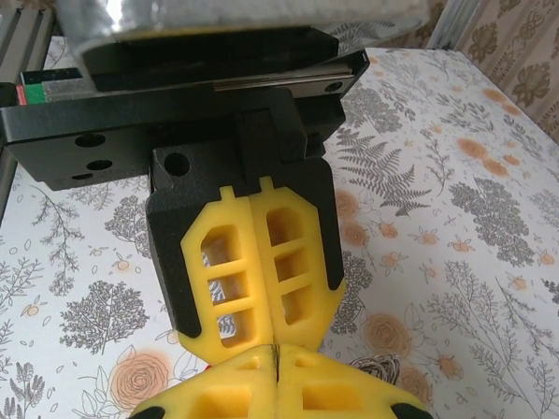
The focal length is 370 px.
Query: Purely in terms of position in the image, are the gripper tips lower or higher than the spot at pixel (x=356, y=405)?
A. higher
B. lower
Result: A.
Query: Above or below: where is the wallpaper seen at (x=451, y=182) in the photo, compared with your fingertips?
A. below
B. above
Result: B.
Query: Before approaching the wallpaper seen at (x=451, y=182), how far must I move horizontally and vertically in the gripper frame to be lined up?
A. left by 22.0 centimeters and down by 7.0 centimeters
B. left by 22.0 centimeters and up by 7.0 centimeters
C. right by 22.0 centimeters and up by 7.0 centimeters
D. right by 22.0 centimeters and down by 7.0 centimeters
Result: D.
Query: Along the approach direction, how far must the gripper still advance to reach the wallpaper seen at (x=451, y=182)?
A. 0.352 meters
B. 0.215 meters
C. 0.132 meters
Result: A.
